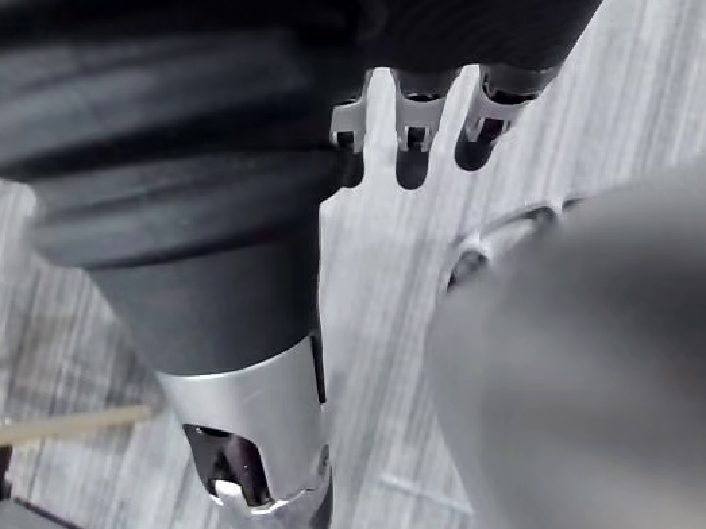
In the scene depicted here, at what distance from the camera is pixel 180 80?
0.133 feet

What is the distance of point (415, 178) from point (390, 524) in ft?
1.757

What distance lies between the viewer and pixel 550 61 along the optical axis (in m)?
0.099

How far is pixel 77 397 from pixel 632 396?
871 millimetres

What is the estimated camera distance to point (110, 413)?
0.652 m

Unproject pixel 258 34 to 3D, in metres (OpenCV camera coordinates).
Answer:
(-0.010, -0.024, 0.042)

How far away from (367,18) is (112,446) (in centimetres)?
84.0

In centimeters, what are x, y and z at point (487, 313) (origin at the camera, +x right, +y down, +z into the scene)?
(6.7, 2.4, 20.2)

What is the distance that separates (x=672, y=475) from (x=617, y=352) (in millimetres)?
33

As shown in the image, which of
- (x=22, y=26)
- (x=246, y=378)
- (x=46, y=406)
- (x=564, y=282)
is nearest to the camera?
(x=22, y=26)

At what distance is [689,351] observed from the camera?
9.4 centimetres

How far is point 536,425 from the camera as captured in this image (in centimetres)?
12.4

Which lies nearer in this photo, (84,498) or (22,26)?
(22,26)

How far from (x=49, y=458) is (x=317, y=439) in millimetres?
926

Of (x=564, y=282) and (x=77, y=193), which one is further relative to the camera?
(x=564, y=282)

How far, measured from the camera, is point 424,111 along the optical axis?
139 mm

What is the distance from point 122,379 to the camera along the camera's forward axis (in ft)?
2.290

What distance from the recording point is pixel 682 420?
0.293 ft

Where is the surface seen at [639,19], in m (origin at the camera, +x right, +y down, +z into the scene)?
(0.378, -0.324, 0.554)

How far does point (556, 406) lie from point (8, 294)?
1042 millimetres

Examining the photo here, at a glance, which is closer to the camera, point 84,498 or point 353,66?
point 353,66

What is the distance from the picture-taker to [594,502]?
0.320ft

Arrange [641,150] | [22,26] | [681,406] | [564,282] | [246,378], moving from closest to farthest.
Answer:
[22,26], [246,378], [681,406], [564,282], [641,150]
